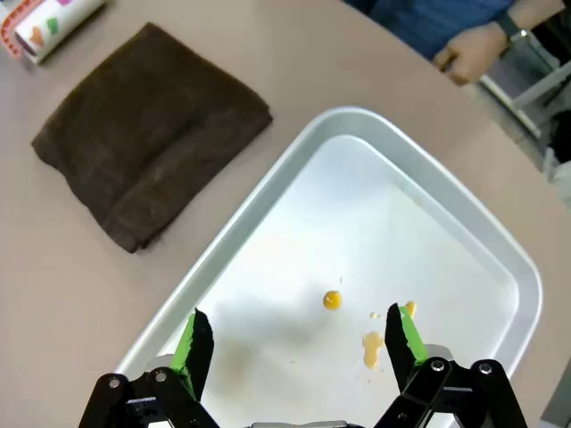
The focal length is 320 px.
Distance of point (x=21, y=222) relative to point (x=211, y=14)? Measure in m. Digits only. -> 0.275
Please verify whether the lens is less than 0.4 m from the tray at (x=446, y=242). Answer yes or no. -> Yes
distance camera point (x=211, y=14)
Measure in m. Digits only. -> 0.284
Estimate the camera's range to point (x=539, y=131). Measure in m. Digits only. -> 1.139
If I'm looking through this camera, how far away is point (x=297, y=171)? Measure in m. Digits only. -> 0.258
